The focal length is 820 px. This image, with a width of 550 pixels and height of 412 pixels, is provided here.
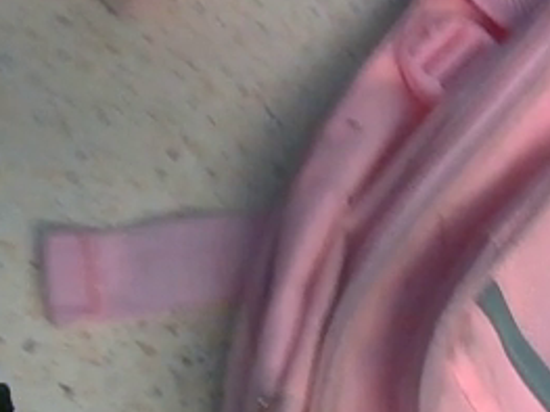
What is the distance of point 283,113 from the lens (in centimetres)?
27.6

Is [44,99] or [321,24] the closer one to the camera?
[44,99]

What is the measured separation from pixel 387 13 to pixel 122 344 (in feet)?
0.498

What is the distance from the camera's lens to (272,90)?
27.7cm

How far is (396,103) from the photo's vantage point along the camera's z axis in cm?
26.5

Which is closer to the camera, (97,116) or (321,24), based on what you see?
(97,116)

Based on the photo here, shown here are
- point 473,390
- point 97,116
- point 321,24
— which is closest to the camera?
point 473,390

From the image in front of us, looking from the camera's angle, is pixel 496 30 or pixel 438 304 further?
pixel 496 30

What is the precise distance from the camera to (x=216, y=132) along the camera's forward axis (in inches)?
10.49

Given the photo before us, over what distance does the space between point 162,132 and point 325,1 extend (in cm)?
8.1

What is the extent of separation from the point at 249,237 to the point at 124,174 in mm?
43

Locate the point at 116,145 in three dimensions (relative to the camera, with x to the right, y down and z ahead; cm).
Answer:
(-4.7, -1.9, 25.4)

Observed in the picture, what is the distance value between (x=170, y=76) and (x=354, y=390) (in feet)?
0.373

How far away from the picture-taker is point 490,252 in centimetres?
22.9

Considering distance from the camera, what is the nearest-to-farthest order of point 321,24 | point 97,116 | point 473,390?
point 473,390
point 97,116
point 321,24

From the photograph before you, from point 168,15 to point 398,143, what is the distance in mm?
86

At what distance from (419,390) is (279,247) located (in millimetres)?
55

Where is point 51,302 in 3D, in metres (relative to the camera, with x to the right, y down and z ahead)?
(-0.060, 0.026, 0.238)

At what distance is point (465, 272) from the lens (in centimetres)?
22.6

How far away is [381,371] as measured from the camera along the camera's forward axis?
0.226 meters

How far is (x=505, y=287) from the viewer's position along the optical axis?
23.0cm

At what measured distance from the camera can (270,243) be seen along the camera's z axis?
244 mm

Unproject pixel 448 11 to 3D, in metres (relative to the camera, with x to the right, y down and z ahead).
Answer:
(0.061, -0.069, 0.278)
